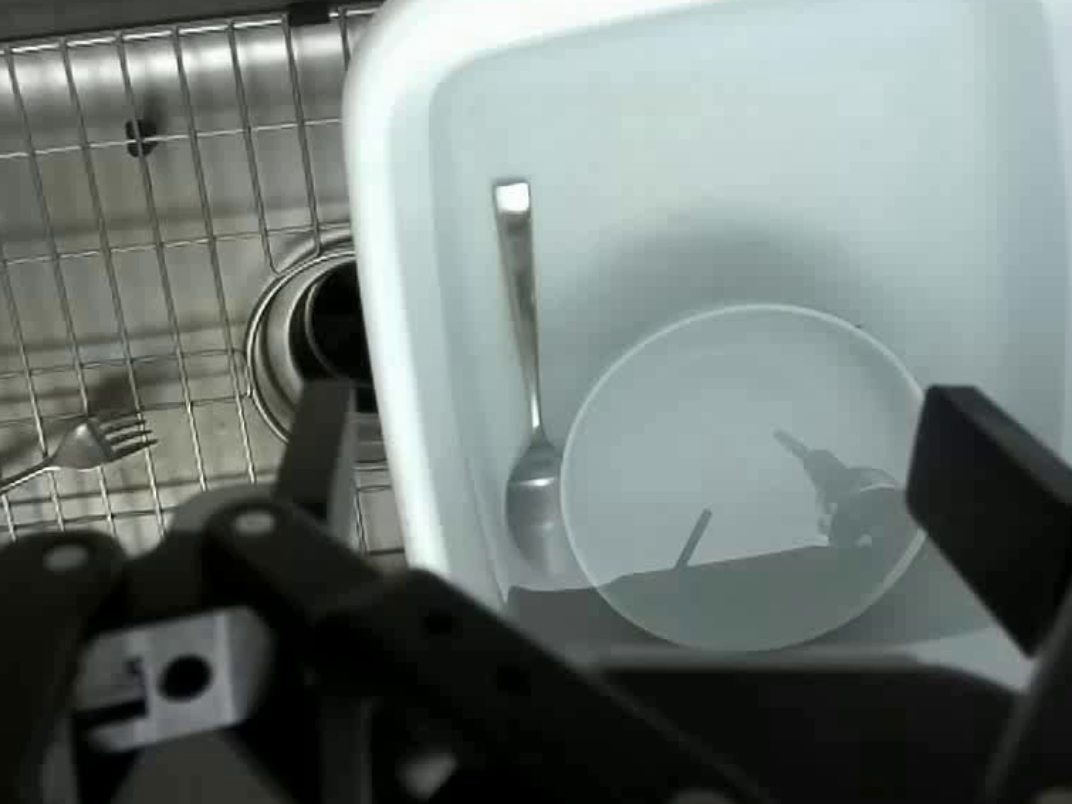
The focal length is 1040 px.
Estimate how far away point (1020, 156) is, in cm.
43.6
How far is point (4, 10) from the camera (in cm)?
47.6
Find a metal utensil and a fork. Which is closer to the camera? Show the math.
Metal utensil: at (533, 489), depth ≈ 51.0 cm
Fork: at (110, 435), depth ≈ 56.5 cm
Compare the depths: 51.0 < 56.5
Answer: metal utensil
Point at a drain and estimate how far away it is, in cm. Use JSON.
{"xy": [305, 335], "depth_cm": 56.3}
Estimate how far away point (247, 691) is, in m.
0.12
